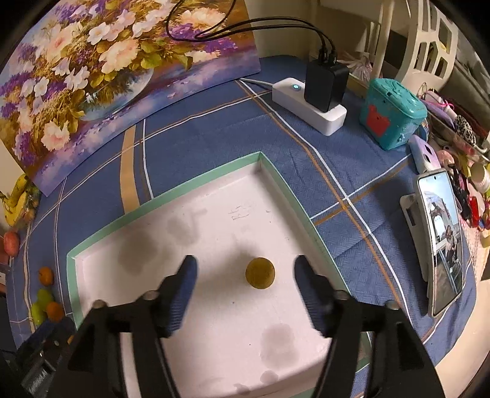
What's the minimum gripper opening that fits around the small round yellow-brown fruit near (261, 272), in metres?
I'd say 0.024 m.
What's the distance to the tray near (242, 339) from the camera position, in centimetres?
14.1 cm.
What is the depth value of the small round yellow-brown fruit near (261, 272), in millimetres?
It's roughly 145 mm from the lens.
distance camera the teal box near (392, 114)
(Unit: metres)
It's about 0.158 m away.
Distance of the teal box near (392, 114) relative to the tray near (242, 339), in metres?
It comes to 0.304 m.
